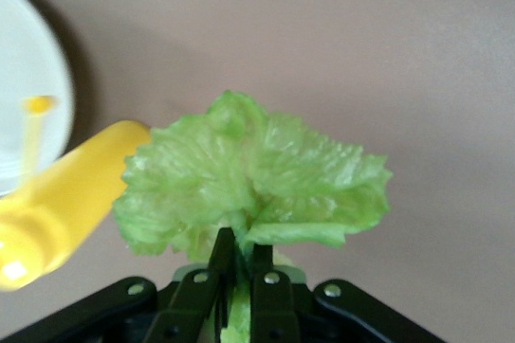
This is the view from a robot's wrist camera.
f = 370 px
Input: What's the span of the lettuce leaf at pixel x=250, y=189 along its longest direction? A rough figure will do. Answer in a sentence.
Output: Physically, the lettuce leaf at pixel x=250, y=189 is about 10 cm in length.
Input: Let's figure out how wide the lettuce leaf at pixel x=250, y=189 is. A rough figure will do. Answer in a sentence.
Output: To grasp the lettuce leaf at pixel x=250, y=189, the gripper must open about 6 cm.
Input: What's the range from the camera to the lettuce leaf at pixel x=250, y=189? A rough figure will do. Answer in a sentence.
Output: The depth at the lettuce leaf at pixel x=250, y=189 is 14 cm.
